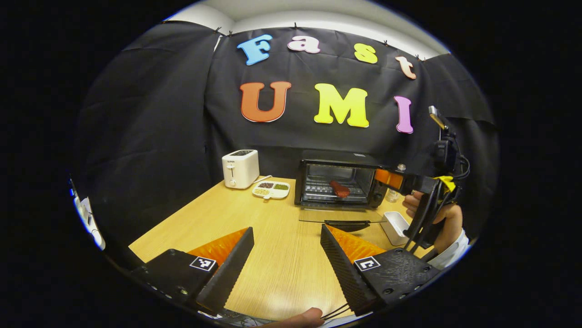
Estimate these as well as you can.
> checking depth order, the food located at column 339, row 188 or the wooden table located at column 236, row 218 nearer the camera?
The wooden table is nearer.
> Tell which is farther away: the white toaster located at column 240, row 168 or the point at column 332, row 109.
I think the point at column 332, row 109.
> Calculate the distance from the point at column 289, row 203 to the wooden table located at column 236, row 218. A rough figure will do.
Best guess: 21 cm.
> Given the point at column 392, row 150 and the point at column 289, row 203, return the one farther from the camera.
The point at column 392, row 150 is farther.
